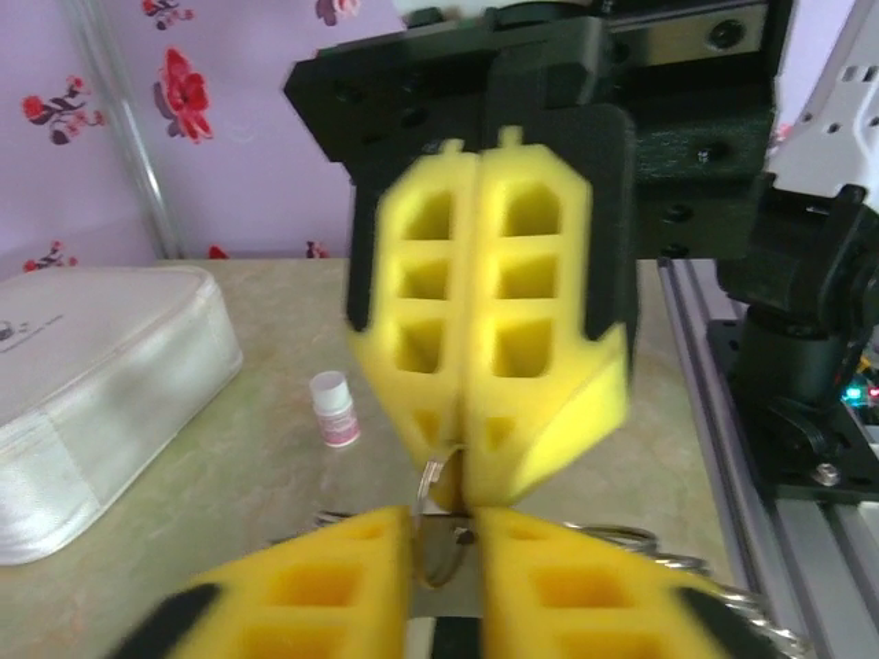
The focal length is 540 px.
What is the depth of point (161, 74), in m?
0.722
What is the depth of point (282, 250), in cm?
81.8
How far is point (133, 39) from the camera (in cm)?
70.7
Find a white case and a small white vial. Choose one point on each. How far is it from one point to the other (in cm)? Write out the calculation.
White case: at (114, 353), depth ≈ 37.5 cm
Small white vial: at (331, 397), depth ≈ 37.6 cm
Difference in the image plane ≈ 15.5 cm
Depth difference = 37.6 - 37.5 = 0.1 cm
Total distance = √(difference in the image plane² + depth difference²) = √(15.5² + 0.1²) = 15.5 cm
